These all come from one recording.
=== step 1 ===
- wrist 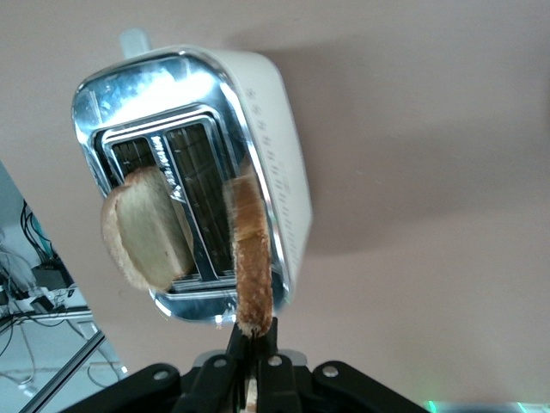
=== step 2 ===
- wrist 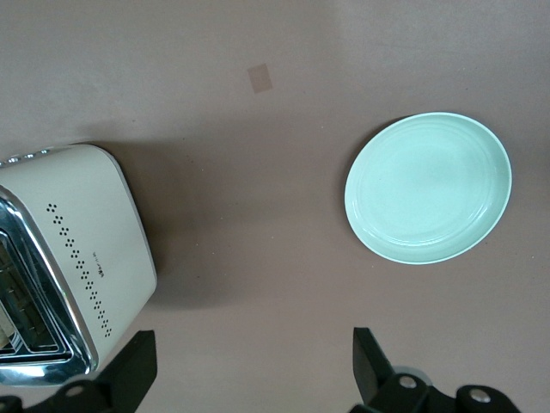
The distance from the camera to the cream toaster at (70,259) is 33.9cm.
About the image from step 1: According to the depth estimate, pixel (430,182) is 40.8cm from the camera.
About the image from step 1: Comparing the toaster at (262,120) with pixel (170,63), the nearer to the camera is pixel (170,63).
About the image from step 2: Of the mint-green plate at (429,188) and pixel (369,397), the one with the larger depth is the mint-green plate at (429,188).
